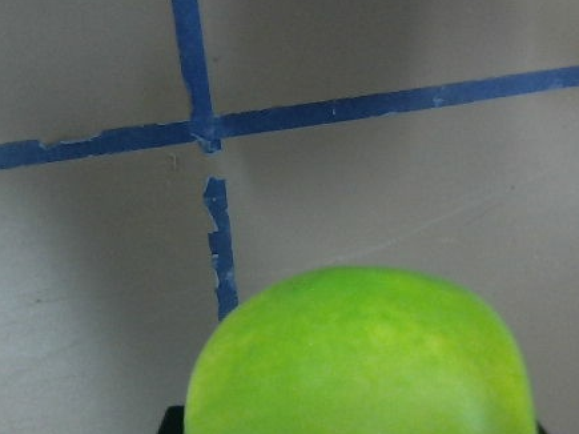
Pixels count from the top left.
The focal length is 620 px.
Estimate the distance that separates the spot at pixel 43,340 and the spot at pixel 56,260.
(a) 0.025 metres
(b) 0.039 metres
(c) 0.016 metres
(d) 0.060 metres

b

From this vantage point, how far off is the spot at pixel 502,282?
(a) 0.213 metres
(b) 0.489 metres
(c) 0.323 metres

c

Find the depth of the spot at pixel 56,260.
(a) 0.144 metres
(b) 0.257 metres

b

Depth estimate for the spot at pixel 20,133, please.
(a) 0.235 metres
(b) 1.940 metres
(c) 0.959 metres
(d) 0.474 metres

a

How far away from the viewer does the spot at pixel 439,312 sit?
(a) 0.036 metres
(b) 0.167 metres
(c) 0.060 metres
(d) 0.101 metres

b

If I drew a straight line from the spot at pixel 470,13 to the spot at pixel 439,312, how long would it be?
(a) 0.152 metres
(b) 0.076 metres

a

